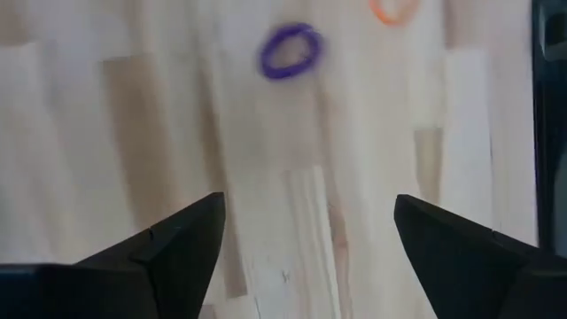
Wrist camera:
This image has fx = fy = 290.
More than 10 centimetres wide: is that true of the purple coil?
No
